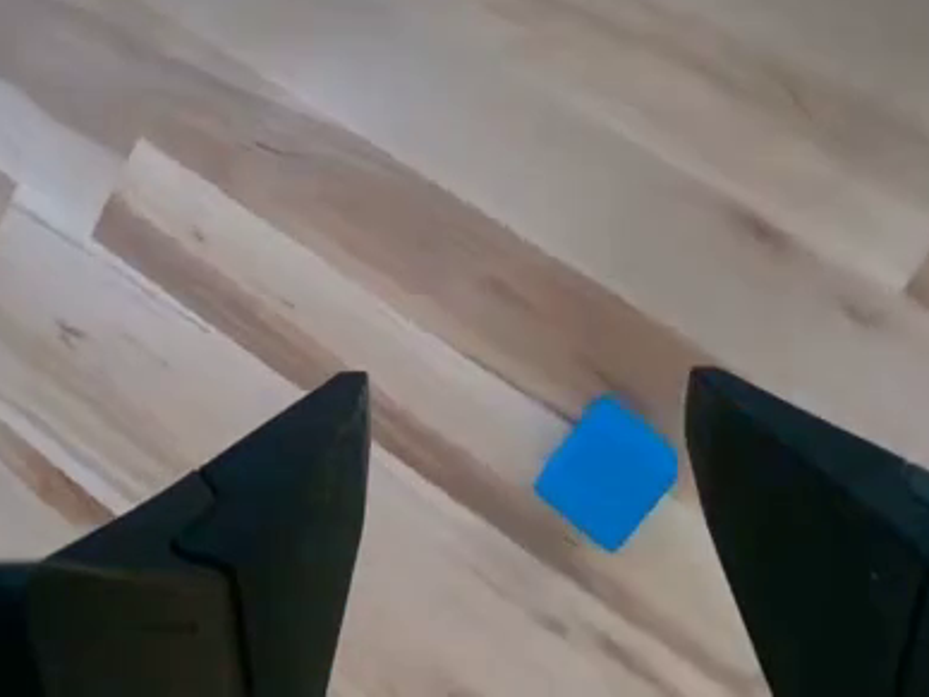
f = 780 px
1. Is the blue cube at pixel (609, 470) positioned to the right of the end effector? Reply YES or NO.
YES
2. Does a forward translation of 0.18 m carry the gripper's fingertips past the point level with the blue cube at pixel (609, 470)? Reply YES or NO.
YES
